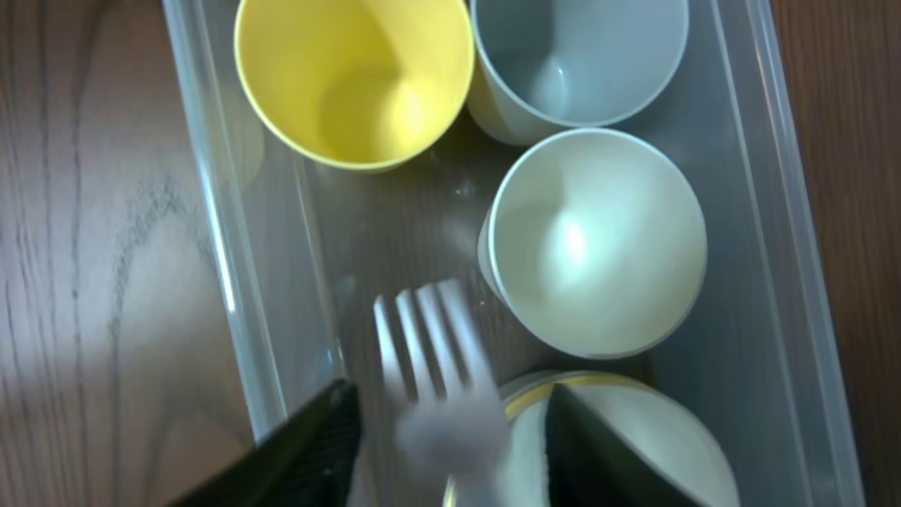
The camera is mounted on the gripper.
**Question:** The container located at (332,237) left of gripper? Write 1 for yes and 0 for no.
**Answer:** 1

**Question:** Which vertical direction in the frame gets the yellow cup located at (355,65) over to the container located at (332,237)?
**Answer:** down

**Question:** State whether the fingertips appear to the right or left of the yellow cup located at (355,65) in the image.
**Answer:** right

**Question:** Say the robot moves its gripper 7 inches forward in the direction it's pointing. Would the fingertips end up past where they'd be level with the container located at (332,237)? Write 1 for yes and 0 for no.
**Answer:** 1

